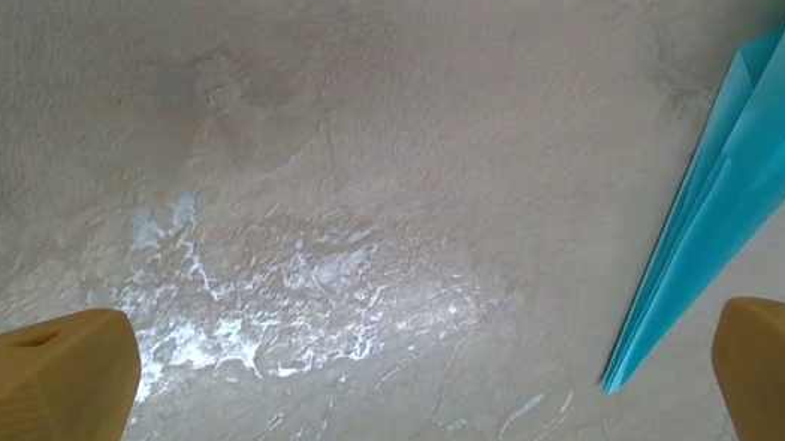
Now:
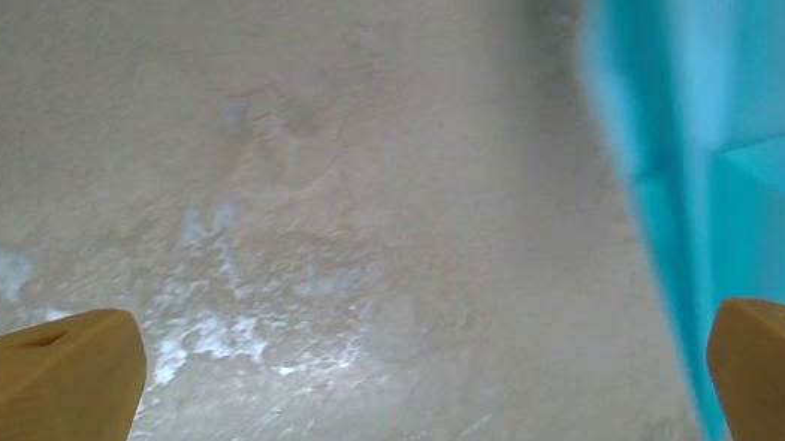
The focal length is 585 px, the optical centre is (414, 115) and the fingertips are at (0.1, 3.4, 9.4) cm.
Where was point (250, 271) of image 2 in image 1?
[226, 268]
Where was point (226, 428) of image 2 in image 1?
[223, 440]
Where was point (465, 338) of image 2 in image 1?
[504, 314]
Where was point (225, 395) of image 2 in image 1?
[215, 405]
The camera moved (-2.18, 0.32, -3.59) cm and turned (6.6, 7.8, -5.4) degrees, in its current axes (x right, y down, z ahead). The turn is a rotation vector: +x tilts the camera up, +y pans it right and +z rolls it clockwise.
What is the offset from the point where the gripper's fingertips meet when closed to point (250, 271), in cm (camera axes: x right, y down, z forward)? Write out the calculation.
Match in image 1: (226, 268)
Lens distortion: small
With the camera's turn undone = (226, 268) rotated by (-6.6, -7.8, 5.4) degrees = (106, 330)
Parallax in x = 106 - 250 = -144 px
Pixels from centre = 106 - 414 = -308 px
Depth = (focal length * move right - pixels from centre * move ahead) / parallax = (585 * (-2.18) - (-308) * (-3.59)) / (-144) = (-1275.3 - 1105.72) / (-144) = -2381.02 / (-144) = 16.5 cm
Right of the camera = (x - centre x) * depth / focal length = (250 - 414) * 16.5 / 585 = -4.6 cm
Down from the camera = (y - centre y) * depth / focal length = (271 - 115) * 16.5 / 585 = 4.4 cm
Offset = (right, down, depth) - fingertips = (-4.6, 4.4, 16.5) - (0.1, 3.4, 9.4) = (-4.7, 1.0, 7.1) cm
Is that point where the fingertips would close? no
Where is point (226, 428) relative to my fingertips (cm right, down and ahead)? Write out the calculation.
Match in image 1: (223, 440)
Lens distortion: small
With the camera's turn undone = (223, 440) rotated by (-6.6, -7.8, 5.4) degrees = (73, 533)
Parallax in x = 73 - 226 = -153 px
Pixels from centre = 73 - 414 = -341 px
Depth = (focal length * move right - pixels from centre * move ahead) / parallax = (585 * (-2.18) - (-341) * (-3.59)) / (-153) = (-1275.3 - 1224.19) / (-153) = -2499.49 / (-153) = 16.3 cm
Right of the camera = (x - centre x) * depth / focal length = (226 - 414) * 16.3 / 585 = -5.2 cm
Down from the camera = (y - centre y) * depth / focal length = (428 - 115) * 16.3 / 585 = 8.7 cm
Offset = (right, down, depth) - fingertips = (-5.2, 8.7, 16.3) - (0.1, 3.4, 9.4) = (-5.3, 5.3, 6.9) cm
Is that point where the fingertips would close? no
